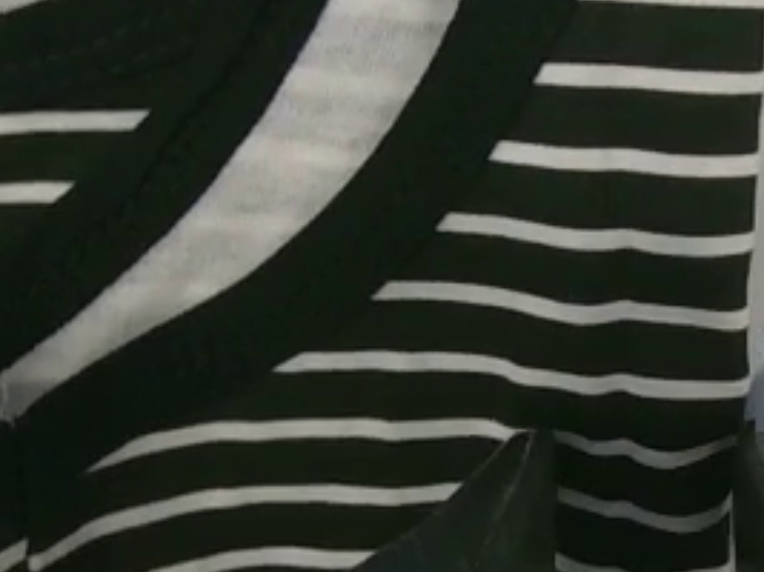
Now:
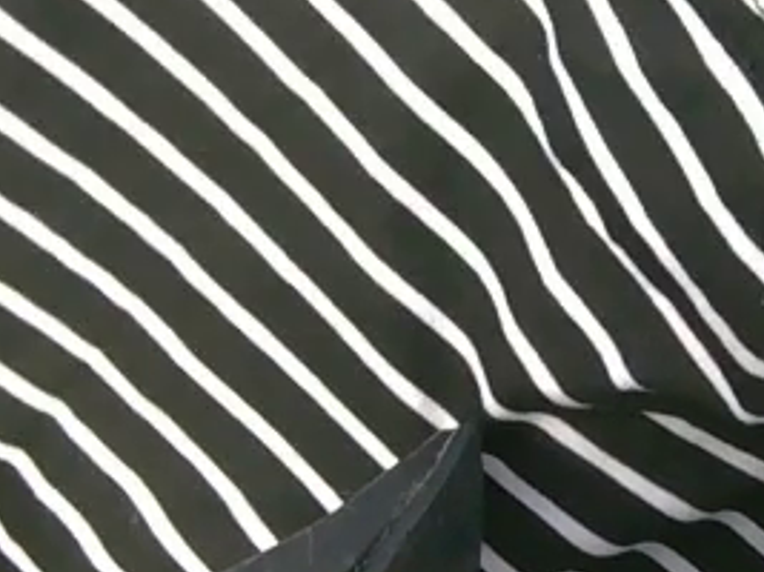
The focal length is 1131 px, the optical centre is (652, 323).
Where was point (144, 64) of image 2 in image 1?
out of view
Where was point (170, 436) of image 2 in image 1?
out of view
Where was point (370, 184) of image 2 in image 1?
out of view
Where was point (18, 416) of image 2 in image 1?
out of view
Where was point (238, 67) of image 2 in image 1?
out of view
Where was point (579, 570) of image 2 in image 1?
out of view
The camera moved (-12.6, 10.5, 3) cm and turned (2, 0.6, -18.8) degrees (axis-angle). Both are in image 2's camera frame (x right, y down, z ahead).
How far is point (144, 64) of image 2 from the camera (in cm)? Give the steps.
In image 1: out of view, so can't triangulate
Depth ≈ 14.5 cm
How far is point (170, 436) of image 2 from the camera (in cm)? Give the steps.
In image 1: out of view, so can't triangulate
Depth ≈ 15.5 cm
